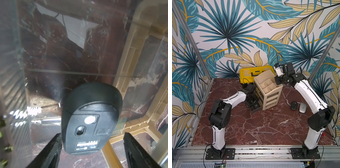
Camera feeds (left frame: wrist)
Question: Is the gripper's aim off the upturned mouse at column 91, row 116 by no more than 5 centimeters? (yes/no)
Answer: yes

